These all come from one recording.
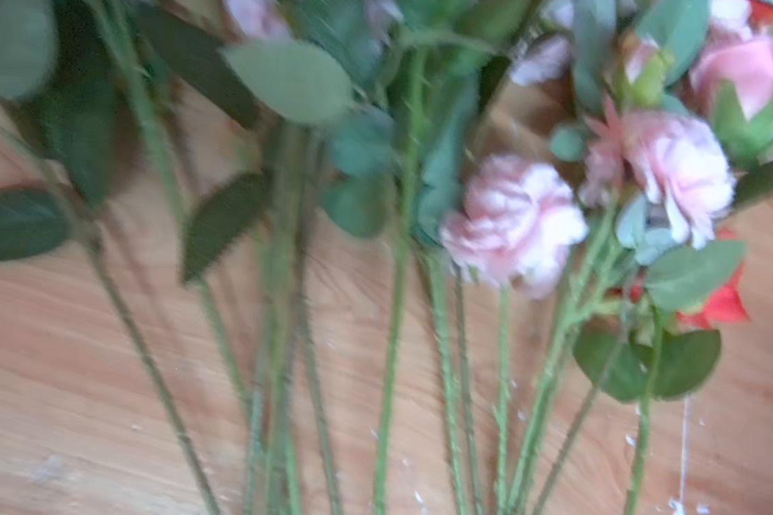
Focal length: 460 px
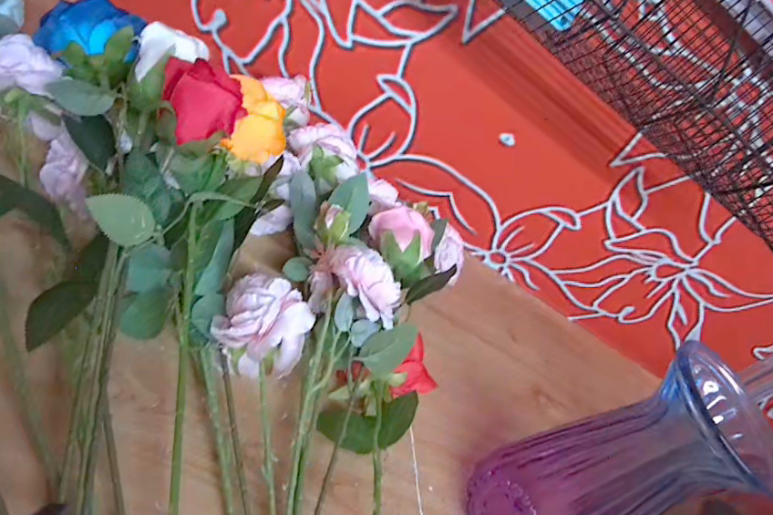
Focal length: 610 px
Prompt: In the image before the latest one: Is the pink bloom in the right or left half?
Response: right

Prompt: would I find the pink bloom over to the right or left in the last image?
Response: left

